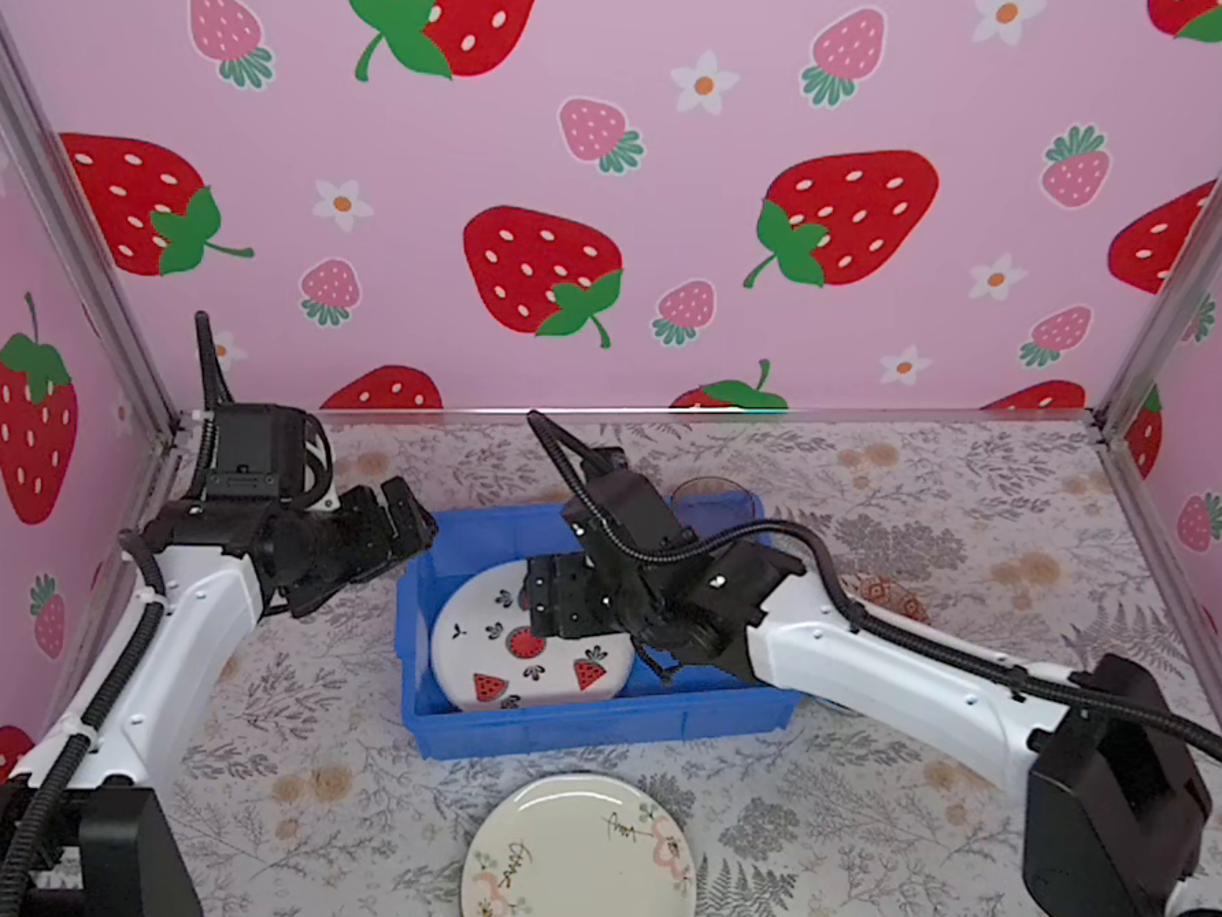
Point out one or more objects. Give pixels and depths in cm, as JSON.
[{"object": "cream floral plate", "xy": [577, 891], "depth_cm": 85.4}]
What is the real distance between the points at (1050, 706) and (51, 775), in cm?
47.6
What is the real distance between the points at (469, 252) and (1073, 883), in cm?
85.1
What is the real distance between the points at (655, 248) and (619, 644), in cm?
43.6
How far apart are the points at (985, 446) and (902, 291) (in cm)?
22.8
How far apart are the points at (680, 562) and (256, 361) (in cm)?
74.9
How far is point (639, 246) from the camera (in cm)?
110.2
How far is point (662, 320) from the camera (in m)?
1.176
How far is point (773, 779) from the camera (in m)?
0.949
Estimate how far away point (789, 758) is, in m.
0.959
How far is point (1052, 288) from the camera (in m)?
1.139
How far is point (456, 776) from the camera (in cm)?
94.5
